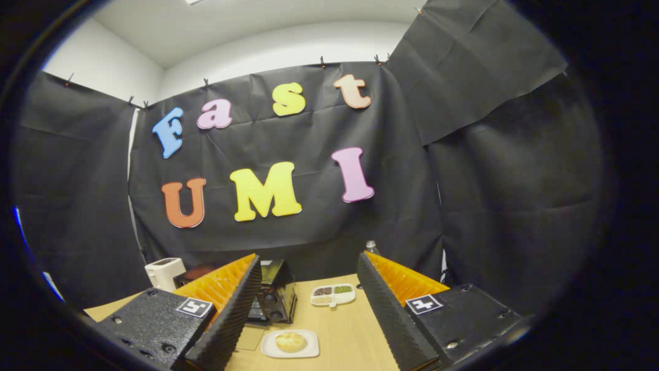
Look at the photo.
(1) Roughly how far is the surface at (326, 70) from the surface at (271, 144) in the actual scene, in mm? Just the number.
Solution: 724
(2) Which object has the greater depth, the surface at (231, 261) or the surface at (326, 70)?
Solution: surface at (326, 70)
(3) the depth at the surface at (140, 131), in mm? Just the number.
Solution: 872
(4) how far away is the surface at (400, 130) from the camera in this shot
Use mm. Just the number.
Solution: 1047
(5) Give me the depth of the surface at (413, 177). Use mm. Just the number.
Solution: 989
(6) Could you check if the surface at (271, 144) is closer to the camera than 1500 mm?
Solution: yes
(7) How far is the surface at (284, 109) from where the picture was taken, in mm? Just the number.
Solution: 1057
